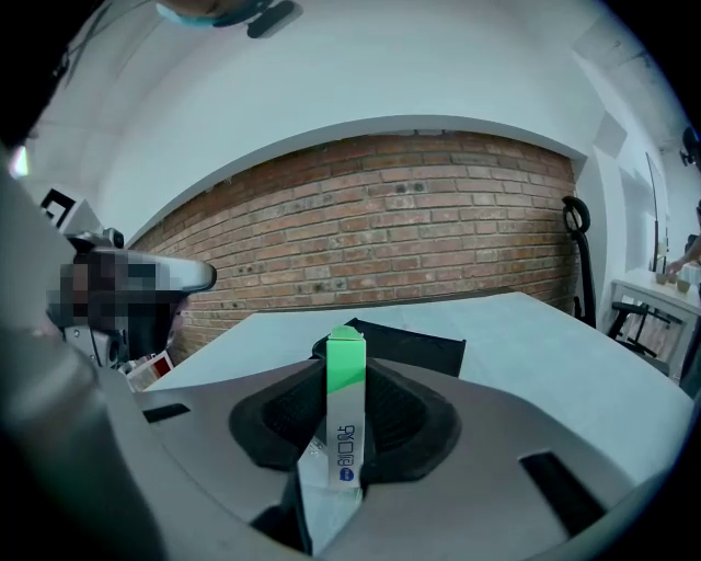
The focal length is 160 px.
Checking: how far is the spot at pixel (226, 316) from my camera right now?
32.0 inches.

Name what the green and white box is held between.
the black gripper fingers

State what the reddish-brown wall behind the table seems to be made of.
It seems to be made of bricks with mortar between them.

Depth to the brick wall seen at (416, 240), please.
23.7 inches.

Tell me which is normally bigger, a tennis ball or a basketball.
A basketball is normally bigger than a tennis ball.

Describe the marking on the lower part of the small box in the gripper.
blue lettering and a blue logo

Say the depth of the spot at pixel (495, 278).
22.9 inches.

